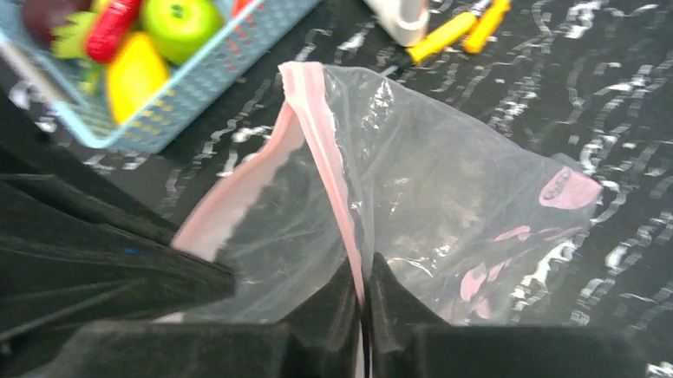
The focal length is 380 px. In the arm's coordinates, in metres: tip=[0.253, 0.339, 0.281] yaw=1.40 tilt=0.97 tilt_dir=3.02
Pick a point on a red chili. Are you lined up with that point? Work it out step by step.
Red chili: pixel (113, 26)
Spot straight below the gripper: (381, 251)
Error right in the picture ≈ -0.253 m
Error up in the picture ≈ 0.219 m
Picture right, in the arm's axes = (cos(yaw), sin(yaw)) = (cos(1.40), sin(1.40)) = (0.170, 0.985)
Picture up, in the arm's axes = (-sin(yaw), cos(yaw)) = (-0.985, 0.170)
Move = error right × picture right + error up × picture up = -0.253 × (0.170, 0.985) + 0.219 × (-0.985, 0.170) = (-0.259, -0.212) m
Goal = tip + move = (0.253, 0.339) + (-0.259, -0.212) = (-0.006, 0.127) m
Length of the move = √((-0.259)² + (-0.212)²) = 0.335 m
Lined up (within 0.02 m)? 0.335 ≥ 0.02, so no
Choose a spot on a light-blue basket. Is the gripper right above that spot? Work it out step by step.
Light-blue basket: pixel (217, 65)
Spot straight below the gripper: (381, 251)
Error right in the picture ≈ -0.158 m
Error up in the picture ≈ 0.187 m
Picture right, in the arm's axes = (cos(yaw), sin(yaw)) = (cos(1.40), sin(1.40)) = (0.170, 0.985)
Picture up, in the arm's axes = (-sin(yaw), cos(yaw)) = (-0.985, 0.170)
Move = error right × picture right + error up × picture up = -0.158 × (0.170, 0.985) + 0.187 × (-0.985, 0.170) = (-0.211, -0.124) m
Goal = tip + move = (0.253, 0.339) + (-0.211, -0.124) = (0.042, 0.215) m
Length of the move = √((-0.211)² + (-0.124)²) = 0.245 m
Lined up (within 0.02 m)? 0.245 ≥ 0.02, so no
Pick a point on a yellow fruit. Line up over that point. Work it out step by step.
Yellow fruit: pixel (134, 74)
Spot straight below the gripper: (381, 251)
Error right in the picture ≈ -0.245 m
Error up in the picture ≈ 0.182 m
Picture right, in the arm's axes = (cos(yaw), sin(yaw)) = (cos(1.40), sin(1.40)) = (0.170, 0.985)
Picture up, in the arm's axes = (-sin(yaw), cos(yaw)) = (-0.985, 0.170)
Move = error right × picture right + error up × picture up = -0.245 × (0.170, 0.985) + 0.182 × (-0.985, 0.170) = (-0.221, -0.210) m
Goal = tip + move = (0.253, 0.339) + (-0.221, -0.210) = (0.032, 0.129) m
Length of the move = √((-0.221)² + (-0.210)²) = 0.305 m
Lined up to begin with (within 0.02 m)? 0.305 ≥ 0.02, so no
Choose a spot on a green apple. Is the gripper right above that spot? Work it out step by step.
Green apple: pixel (180, 19)
Spot straight below the gripper: (381, 251)
Error right in the picture ≈ -0.187 m
Error up in the picture ≈ 0.225 m
Picture right, in the arm's axes = (cos(yaw), sin(yaw)) = (cos(1.40), sin(1.40)) = (0.170, 0.985)
Picture up, in the arm's axes = (-sin(yaw), cos(yaw)) = (-0.985, 0.170)
Move = error right × picture right + error up × picture up = -0.187 × (0.170, 0.985) + 0.225 × (-0.985, 0.170) = (-0.253, -0.146) m
Goal = tip + move = (0.253, 0.339) + (-0.253, -0.146) = (0.000, 0.193) m
Length of the move = √((-0.253)² + (-0.146)²) = 0.292 m
Lined up (within 0.02 m)? 0.292 ≥ 0.02, so no
